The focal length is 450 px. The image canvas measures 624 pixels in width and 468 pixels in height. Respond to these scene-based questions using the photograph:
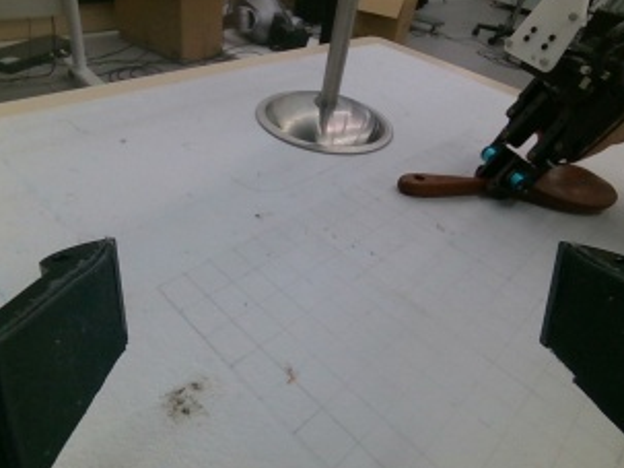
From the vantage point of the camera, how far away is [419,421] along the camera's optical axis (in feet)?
0.754

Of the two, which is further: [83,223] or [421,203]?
[421,203]

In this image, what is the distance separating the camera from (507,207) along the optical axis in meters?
0.411

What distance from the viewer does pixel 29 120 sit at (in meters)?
0.398

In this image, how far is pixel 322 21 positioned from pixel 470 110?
257.7cm

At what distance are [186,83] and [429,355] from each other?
0.413 m

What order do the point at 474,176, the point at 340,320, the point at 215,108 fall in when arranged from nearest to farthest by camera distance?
the point at 340,320 → the point at 474,176 → the point at 215,108

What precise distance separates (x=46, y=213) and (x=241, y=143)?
185 mm

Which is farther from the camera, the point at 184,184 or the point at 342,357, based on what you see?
the point at 184,184

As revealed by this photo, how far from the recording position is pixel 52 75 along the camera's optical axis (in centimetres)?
192.0

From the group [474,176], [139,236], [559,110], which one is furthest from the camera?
[474,176]

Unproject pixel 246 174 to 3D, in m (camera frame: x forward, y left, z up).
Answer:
(0.384, 0.057, 0.051)

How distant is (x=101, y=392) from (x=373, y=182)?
28.0 centimetres

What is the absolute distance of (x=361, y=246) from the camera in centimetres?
33.2

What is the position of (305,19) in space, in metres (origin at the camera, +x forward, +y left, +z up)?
(2.968, 0.043, 1.425)

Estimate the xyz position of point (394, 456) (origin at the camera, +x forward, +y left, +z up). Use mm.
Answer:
(213, -39, -105)

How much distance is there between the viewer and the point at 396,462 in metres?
0.211

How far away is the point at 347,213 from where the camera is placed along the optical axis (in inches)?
14.25

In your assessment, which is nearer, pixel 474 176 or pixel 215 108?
pixel 474 176

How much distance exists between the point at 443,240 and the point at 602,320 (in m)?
0.277

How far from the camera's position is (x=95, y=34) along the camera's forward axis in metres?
2.354

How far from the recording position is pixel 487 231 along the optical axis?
0.374 m

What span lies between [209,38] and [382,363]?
2.333 meters
